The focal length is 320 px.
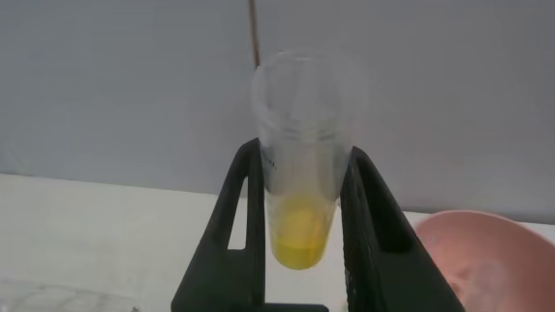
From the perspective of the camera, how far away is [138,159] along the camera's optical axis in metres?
0.405

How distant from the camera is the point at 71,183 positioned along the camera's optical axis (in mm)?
457

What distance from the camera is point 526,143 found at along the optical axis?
311mm

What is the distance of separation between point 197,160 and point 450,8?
0.983 feet

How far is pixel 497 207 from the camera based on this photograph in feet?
1.237

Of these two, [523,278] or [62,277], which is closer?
[523,278]

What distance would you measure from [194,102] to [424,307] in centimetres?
30.5

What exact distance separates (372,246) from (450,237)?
0.280 meters

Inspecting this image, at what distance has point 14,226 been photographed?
0.405m

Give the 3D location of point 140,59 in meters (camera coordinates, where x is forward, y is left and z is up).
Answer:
(0.306, 0.133, 0.093)

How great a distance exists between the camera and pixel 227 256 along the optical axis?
3.05 inches

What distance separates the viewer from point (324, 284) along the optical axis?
33.2cm

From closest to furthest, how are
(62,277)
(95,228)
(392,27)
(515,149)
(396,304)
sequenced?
1. (396,304)
2. (392,27)
3. (515,149)
4. (62,277)
5. (95,228)

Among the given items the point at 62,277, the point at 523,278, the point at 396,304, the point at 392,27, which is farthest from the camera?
the point at 62,277

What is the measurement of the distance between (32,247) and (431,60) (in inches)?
19.22

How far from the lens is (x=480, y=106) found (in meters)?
0.291

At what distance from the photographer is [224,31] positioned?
10.86 inches

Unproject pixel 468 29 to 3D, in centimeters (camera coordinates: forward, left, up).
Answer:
(24.8, -14.9, 9.9)

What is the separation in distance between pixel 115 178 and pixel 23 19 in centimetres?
21.7

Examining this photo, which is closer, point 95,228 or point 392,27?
point 392,27

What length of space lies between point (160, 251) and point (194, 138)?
0.142 metres

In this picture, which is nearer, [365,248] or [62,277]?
[365,248]

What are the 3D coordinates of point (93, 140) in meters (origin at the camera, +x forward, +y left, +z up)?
(0.393, 0.232, 0.020)
